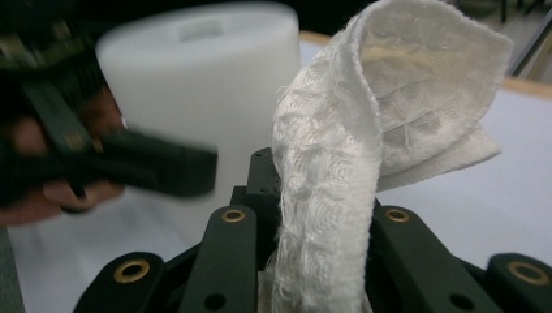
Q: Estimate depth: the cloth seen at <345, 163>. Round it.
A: Somewhere near 7 cm.
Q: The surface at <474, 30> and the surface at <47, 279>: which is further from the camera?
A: That would be the surface at <47, 279>.
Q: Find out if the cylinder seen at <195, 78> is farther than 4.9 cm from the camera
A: Yes
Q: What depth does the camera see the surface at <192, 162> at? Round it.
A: Roughly 10 cm.
